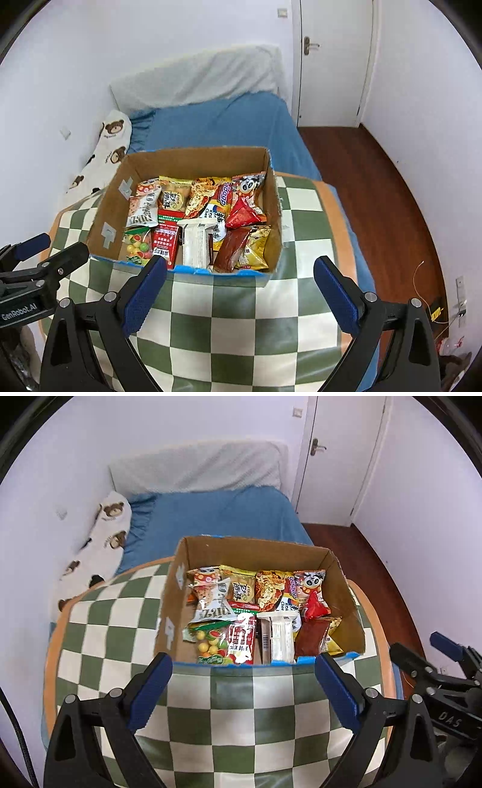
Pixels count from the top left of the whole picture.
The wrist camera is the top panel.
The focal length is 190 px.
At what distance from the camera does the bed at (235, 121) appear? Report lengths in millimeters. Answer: 1360 mm
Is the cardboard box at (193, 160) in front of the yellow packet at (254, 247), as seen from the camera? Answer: no
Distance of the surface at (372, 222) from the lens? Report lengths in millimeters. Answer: 1290 mm
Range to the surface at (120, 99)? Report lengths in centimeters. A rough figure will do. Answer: 143 cm
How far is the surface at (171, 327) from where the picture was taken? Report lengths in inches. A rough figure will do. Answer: 12 in
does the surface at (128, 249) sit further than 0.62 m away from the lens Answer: no
